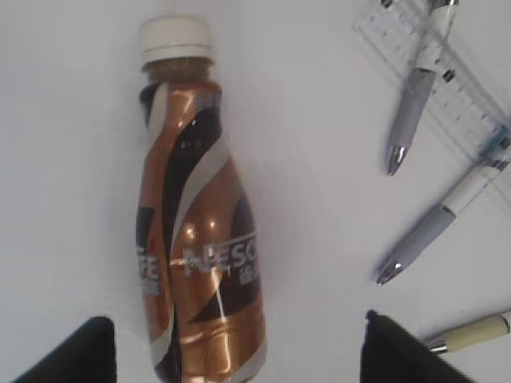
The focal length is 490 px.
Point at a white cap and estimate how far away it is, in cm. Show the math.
Location: (172, 35)
Edge pixels: (140, 40), (210, 36)
Span in the image = √((210 - 140)² + (40 - 36)²) = 70 px
True span ≈ 3.1 cm
Distance from the camera = focal length · true span / span in the image = 490 · 3.1 / 70 = 21.7 cm
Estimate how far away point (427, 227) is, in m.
0.27
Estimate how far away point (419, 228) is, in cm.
27.6
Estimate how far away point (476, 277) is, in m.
0.29
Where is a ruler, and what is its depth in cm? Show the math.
Location: (395, 25)
Edge pixels: (443, 129), (486, 93)
Span in the image = √((486 - 443)² + (129 - 93)²) = 56 px
True span ≈ 3.0 cm
Distance from the camera = focal length · true span / span in the image = 490 · 3.0 / 56 = 26.2 cm
